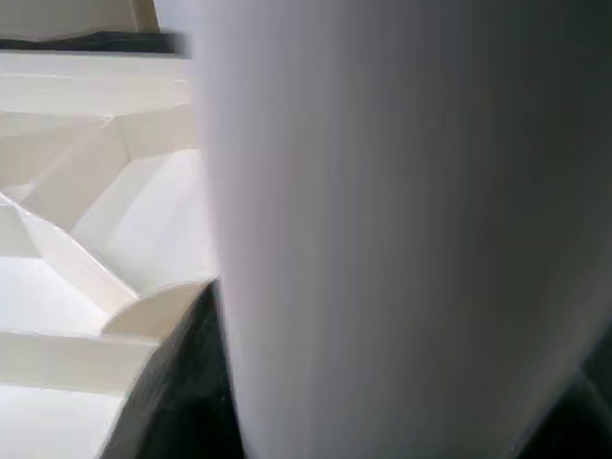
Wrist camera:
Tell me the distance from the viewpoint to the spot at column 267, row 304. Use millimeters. Around 61 mm.
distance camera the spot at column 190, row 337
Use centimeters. 6.5 cm, roughly.
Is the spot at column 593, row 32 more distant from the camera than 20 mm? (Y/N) Y
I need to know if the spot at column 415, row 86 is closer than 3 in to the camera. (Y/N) Y
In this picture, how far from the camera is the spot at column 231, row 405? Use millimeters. 64 mm from the camera.
